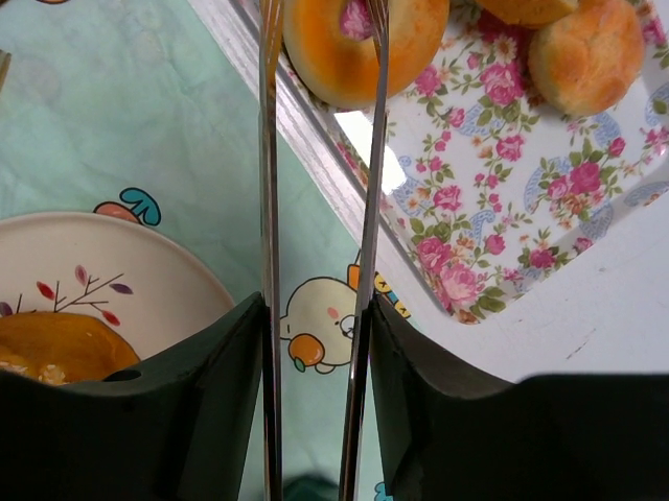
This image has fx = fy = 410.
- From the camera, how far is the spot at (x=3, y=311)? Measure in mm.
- Approximately 243 mm.
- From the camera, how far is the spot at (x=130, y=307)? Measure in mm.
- Approximately 254 mm.
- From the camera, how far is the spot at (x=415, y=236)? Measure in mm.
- Approximately 278 mm.
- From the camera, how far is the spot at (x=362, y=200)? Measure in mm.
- Approximately 267 mm.
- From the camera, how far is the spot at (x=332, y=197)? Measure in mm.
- Approximately 263 mm.
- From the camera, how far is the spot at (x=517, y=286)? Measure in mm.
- Approximately 289 mm.
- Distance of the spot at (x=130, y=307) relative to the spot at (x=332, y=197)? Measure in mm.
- Around 145 mm.
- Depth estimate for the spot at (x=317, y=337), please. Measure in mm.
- It's about 285 mm away.
